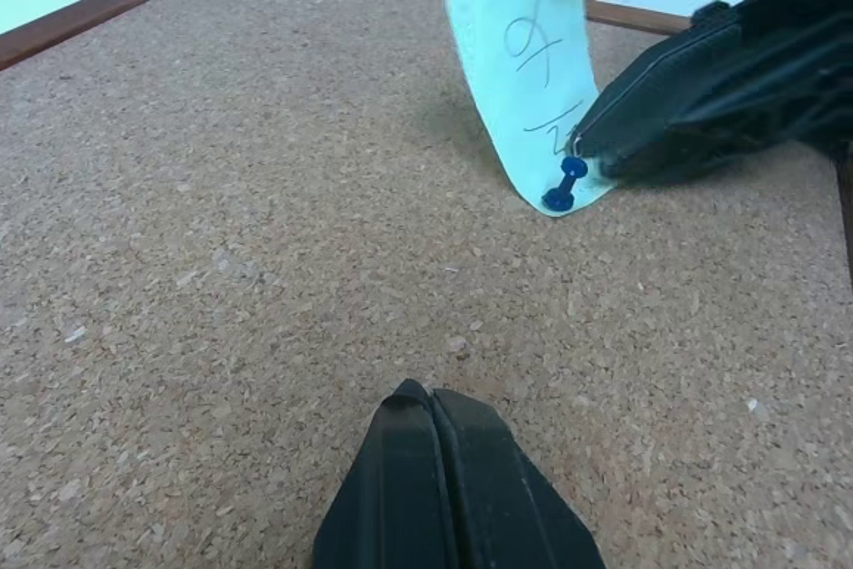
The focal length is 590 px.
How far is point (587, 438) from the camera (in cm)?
10.7
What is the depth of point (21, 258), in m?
0.133
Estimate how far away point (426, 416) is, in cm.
9.3
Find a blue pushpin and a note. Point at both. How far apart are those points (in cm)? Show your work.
Blue pushpin: pixel (560, 199), depth ≈ 15.2 cm
Note: pixel (520, 47), depth ≈ 14.9 cm
Gap across the image ≈ 4.0 cm
Depth gap = 15.2 − 14.9 = 0.3 cm
Straight-line distance = √(gap across the image² + depth gap²) = √(4.0² + 0.3²) = 4.0 cm
